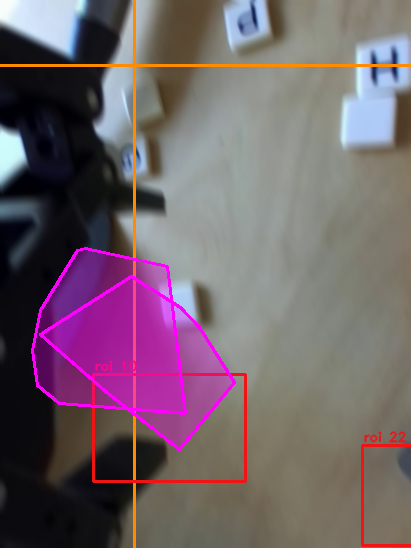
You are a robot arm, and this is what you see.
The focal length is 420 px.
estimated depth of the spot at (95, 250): 21.3 cm
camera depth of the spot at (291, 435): 18.0 cm
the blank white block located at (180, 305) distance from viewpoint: 19.9 cm
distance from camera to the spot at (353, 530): 17.0 cm
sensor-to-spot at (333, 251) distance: 16.8 cm
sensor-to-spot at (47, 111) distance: 9.5 cm
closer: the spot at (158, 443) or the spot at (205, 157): The spot at (158, 443)
